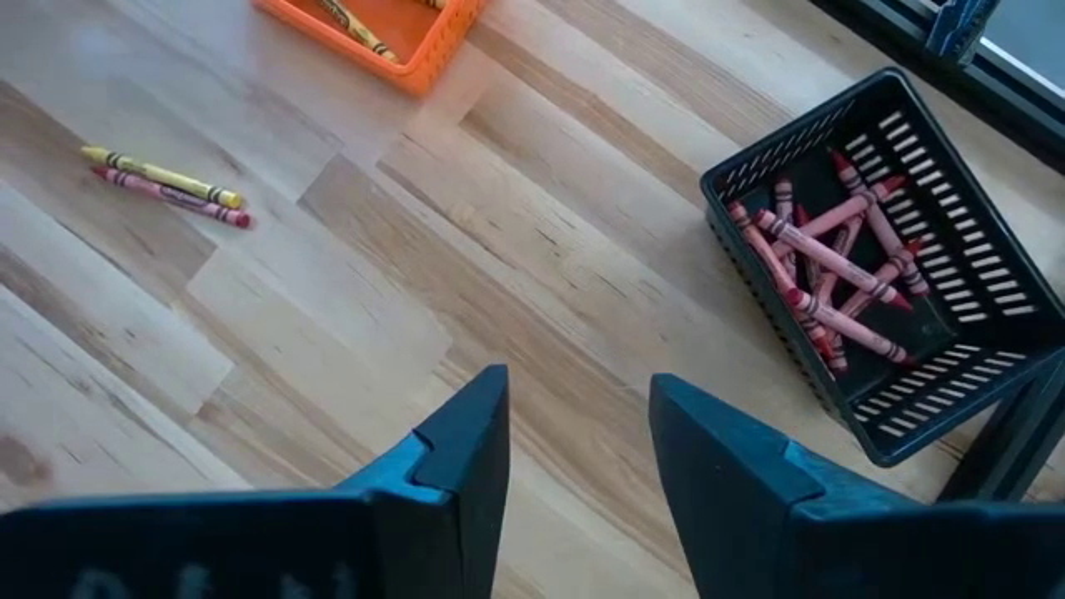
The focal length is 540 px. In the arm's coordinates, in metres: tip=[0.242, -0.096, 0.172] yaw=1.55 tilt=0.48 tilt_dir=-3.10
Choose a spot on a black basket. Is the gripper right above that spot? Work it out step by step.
Black basket: pixel (982, 331)
Where the gripper would land: (574, 375)
Offset right in the picture ≈ 0.211 m
Offset up in the picture ≈ 0.022 m
Picture right, in the arm's axes = (cos(yaw), sin(yaw)) = (cos(1.55), sin(1.55)) = (0.021, 1.000)
Picture up, in the arm's axes = (-sin(yaw), cos(yaw)) = (-1.000, 0.021)
Move = offset right × picture right + offset up × picture up = 0.211 × (0.021, 1.000) + 0.022 × (-1.000, 0.021) = (-0.018, 0.211) m
Target = tip + move = (0.242, -0.096) + (-0.018, 0.211) = (0.224, 0.115) m
Distance to move = √((-0.018)² + 0.211²) = 0.212 m
Lined up (within 0.02 m)? 0.212 ≥ 0.02, so no
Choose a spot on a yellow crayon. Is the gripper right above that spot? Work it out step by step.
Yellow crayon: pixel (97, 155)
Where the gripper would land: (574, 375)
Offset right in the picture ≈ -0.265 m
Offset up in the picture ≈ 0.122 m
Picture right, in the arm's axes = (cos(yaw), sin(yaw)) = (cos(1.55), sin(1.55)) = (0.021, 1.000)
Picture up, in the arm's axes = (-sin(yaw), cos(yaw)) = (-1.000, 0.021)
Move = offset right × picture right + offset up × picture up = -0.265 × (0.021, 1.000) + 0.122 × (-1.000, 0.021) = (-0.128, -0.262) m
Target = tip + move = (0.242, -0.096) + (-0.128, -0.262) = (0.114, -0.358) m
Distance to move = √((-0.128)² + (-0.262)²) = 0.292 m
Lined up (within 0.02 m)? 0.292 ≥ 0.02, so no
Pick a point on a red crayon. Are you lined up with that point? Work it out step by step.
Red crayon: pixel (852, 273)
Where the gripper would land: (574, 375)
Offset right in the picture ≈ 0.140 m
Offset up in the picture ≈ 0.051 m
Picture right, in the arm's axes = (cos(yaw), sin(yaw)) = (cos(1.55), sin(1.55)) = (0.021, 1.000)
Picture up, in the arm's axes = (-sin(yaw), cos(yaw)) = (-1.000, 0.021)
Move = offset right × picture right + offset up × picture up = 0.140 × (0.021, 1.000) + 0.051 × (-1.000, 0.021) = (-0.048, 0.141) m
Target = tip + move = (0.242, -0.096) + (-0.048, 0.141) = (0.194, 0.045) m
Distance to move = √((-0.048)² + 0.141²) = 0.149 m
Lined up (within 0.02 m)? 0.149 ≥ 0.02, so no
